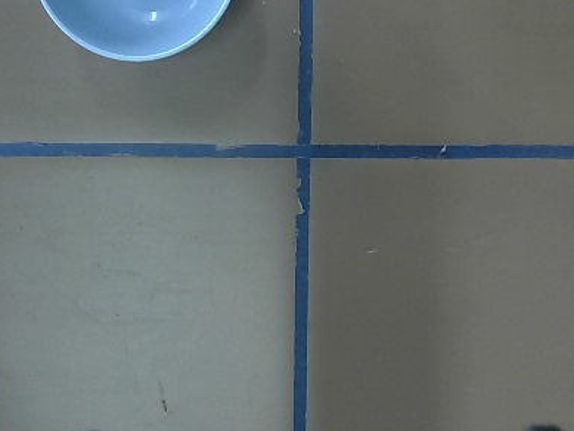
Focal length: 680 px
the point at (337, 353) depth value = 51.9 centimeters
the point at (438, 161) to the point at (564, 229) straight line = 10.6 centimeters
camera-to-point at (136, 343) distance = 51.3 centimeters
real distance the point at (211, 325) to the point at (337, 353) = 9.6 centimeters
